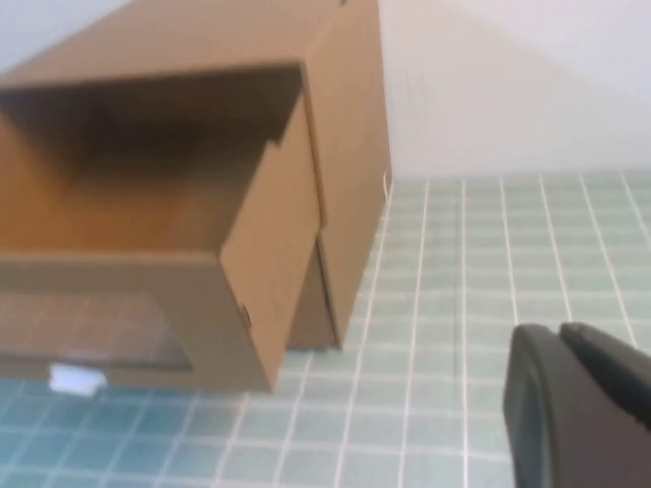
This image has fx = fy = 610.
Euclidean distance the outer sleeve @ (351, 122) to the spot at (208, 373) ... 297 mm
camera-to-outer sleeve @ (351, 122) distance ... 583 mm
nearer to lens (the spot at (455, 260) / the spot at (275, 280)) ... The spot at (275, 280)
